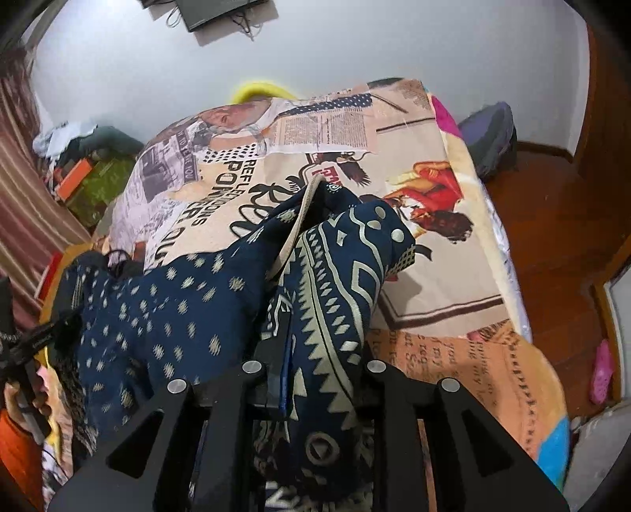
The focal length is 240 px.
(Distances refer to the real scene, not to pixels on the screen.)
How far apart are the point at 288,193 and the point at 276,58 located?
3.258ft

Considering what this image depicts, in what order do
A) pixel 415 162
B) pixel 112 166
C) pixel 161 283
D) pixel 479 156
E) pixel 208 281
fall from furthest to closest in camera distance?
pixel 112 166 → pixel 479 156 → pixel 415 162 → pixel 161 283 → pixel 208 281

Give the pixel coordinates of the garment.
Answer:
(178, 315)

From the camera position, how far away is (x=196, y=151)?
0.444 m

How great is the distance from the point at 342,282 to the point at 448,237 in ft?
0.702

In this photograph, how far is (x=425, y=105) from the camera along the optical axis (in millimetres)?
376

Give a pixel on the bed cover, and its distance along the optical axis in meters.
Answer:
(434, 276), 0.203 meters

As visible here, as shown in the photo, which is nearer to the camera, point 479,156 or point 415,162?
point 415,162

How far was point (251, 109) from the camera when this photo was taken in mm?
481

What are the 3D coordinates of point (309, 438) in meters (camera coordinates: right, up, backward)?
(0.001, -0.054, -0.060)

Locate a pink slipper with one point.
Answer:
(602, 370)

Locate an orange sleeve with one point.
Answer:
(16, 429)

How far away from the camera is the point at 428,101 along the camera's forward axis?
0.379m

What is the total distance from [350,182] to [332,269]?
27.5 centimetres

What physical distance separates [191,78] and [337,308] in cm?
140.3

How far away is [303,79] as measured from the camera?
936mm

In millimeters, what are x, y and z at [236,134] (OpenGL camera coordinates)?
(-155, 275, -461)

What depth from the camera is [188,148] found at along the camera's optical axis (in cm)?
44.4

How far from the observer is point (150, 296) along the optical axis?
7.54 inches

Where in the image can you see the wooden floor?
[552,236]

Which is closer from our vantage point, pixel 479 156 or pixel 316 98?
pixel 316 98

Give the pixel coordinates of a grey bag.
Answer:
(493,138)

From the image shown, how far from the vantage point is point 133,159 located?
126.6cm
